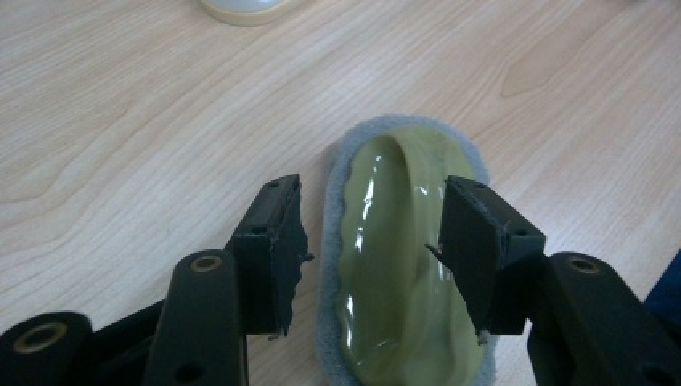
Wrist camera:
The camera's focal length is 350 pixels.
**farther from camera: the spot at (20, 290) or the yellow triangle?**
The camera can't see the yellow triangle from here.

**How far into the scene is the spot at (28, 163), counting from the camera?**
Maybe 0.179 metres.

**what depth is the spot at (360, 301) at**
Roughly 0.139 metres from the viewpoint.

**Would the spot at (81, 42) be farther from the viewpoint than the scrubber? Answer yes or no.**
yes

